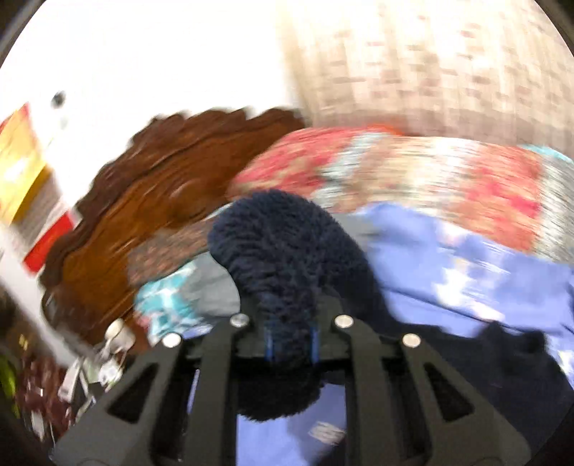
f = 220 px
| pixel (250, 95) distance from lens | 108 centimetres |
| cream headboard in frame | nope |
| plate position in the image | not in this picture |
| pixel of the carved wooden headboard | (150, 201) |
